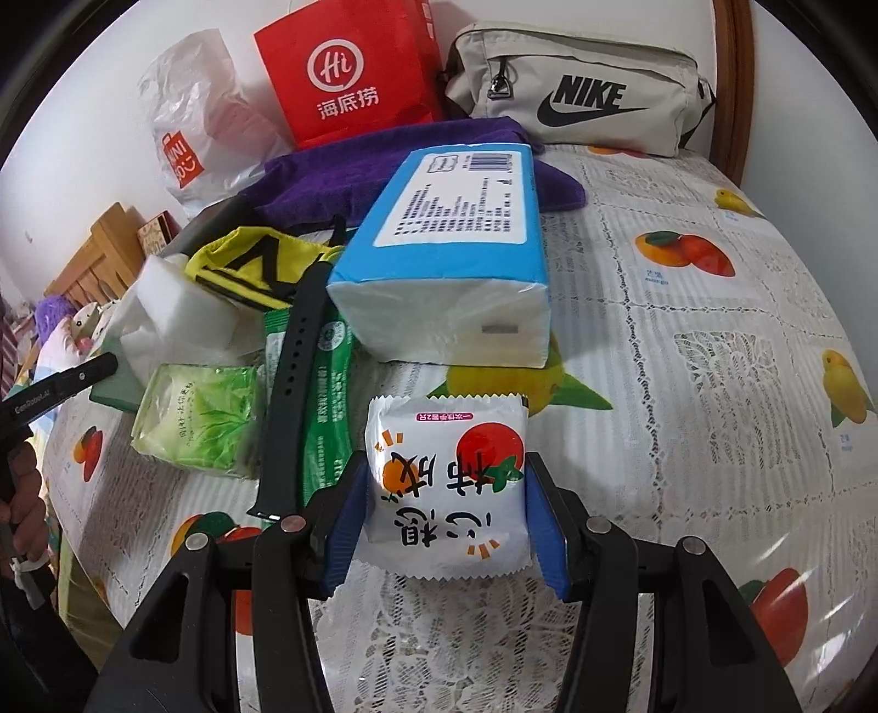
Let me know whether the snack packet at (x=448, y=483) exceeds 70 mm in width. Return a boolean.
false
Depth estimate for the blue tissue pack at (x=456, y=264), please. Measure in millimeters. Just the number.
122
Can you estimate how far the black strap at (x=291, y=384) is from the green wipes pack at (x=203, y=417), in millimeters? Just the number.
49
Depth of the black strap at (x=291, y=384) from the viewer, in millimeters? Just the number.
145
How far would I have to move to get from the blue tissue pack at (x=456, y=264) to the snack packet at (x=448, y=483) in a straight line, in millimeters? Just the number.
78
